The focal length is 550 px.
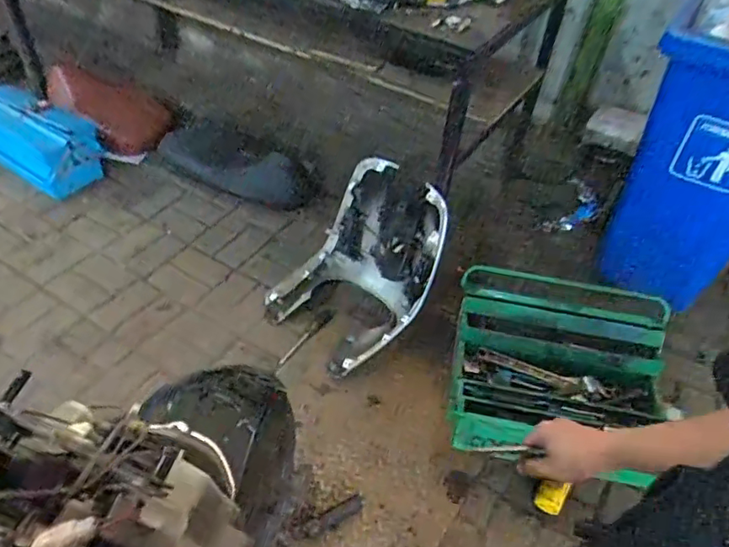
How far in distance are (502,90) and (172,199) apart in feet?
4.306

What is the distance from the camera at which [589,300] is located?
59.51 inches

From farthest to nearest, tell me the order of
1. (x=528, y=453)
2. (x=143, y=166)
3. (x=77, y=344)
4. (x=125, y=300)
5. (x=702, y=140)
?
(x=143, y=166) > (x=125, y=300) > (x=77, y=344) > (x=702, y=140) > (x=528, y=453)

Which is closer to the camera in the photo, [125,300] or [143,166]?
[125,300]

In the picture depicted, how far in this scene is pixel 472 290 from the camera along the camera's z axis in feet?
5.094

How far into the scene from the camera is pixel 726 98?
1.282 metres

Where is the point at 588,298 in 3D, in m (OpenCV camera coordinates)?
(0.614, 0.068, 1.513)

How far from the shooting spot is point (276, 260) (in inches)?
72.50

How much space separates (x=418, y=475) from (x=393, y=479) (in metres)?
0.063

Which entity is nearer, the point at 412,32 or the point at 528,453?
the point at 528,453

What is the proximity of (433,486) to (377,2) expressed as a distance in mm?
1203

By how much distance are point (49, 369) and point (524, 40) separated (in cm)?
176.7

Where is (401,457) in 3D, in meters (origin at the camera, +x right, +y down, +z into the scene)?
(0.093, 0.465, 1.399)

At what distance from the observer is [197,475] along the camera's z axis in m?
0.605

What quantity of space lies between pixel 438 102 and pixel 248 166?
2.595 feet

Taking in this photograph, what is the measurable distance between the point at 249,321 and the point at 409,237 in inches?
21.21

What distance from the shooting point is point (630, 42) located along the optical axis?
167.2cm

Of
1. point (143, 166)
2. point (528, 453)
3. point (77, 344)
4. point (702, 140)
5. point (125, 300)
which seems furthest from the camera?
point (143, 166)

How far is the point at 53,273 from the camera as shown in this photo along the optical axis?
1781 mm

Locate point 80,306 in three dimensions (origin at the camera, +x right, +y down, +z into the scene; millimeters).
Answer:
(-878, 103, 1709)

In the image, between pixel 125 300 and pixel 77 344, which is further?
pixel 125 300

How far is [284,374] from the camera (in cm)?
149.8

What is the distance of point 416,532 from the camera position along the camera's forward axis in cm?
127.7
